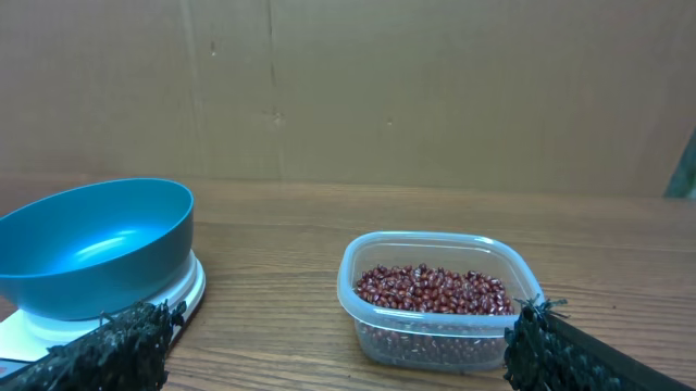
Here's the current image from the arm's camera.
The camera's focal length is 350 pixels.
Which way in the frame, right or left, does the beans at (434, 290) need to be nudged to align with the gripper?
left

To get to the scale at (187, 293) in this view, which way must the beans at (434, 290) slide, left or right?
left

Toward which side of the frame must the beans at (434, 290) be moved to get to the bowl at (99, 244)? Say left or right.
left

